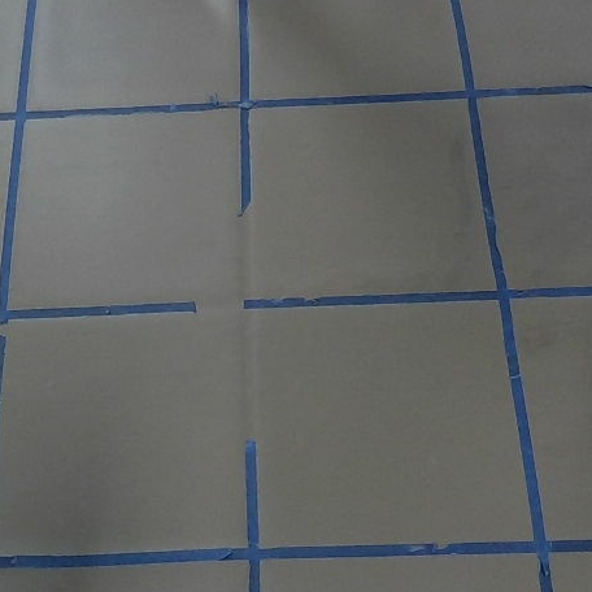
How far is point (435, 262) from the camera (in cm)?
89.5
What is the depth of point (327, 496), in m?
0.800
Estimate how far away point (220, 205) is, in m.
0.935
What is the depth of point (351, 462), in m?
0.815
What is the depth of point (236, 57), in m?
1.008
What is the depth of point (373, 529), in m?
0.789
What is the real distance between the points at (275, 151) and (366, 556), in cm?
42.4
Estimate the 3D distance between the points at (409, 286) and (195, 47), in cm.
37.6
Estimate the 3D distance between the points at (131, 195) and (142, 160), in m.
0.043
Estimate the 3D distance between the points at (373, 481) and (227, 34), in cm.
53.4
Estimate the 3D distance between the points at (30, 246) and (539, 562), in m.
0.567
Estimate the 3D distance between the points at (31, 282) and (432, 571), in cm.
46.8
